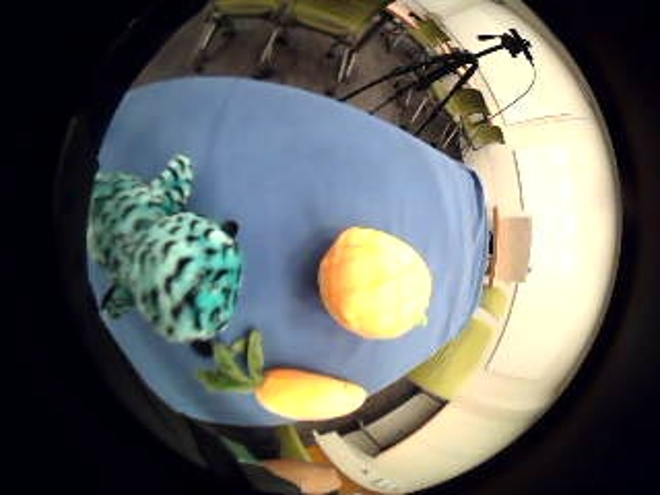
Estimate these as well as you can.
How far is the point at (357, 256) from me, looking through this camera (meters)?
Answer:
0.10 m.
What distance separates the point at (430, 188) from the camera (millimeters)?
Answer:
227 mm.
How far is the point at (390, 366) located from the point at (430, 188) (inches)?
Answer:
12 in.
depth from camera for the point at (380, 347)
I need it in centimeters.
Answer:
19 cm.
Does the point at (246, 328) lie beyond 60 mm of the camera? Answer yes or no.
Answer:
Yes.
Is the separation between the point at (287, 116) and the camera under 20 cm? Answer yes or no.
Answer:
Yes.
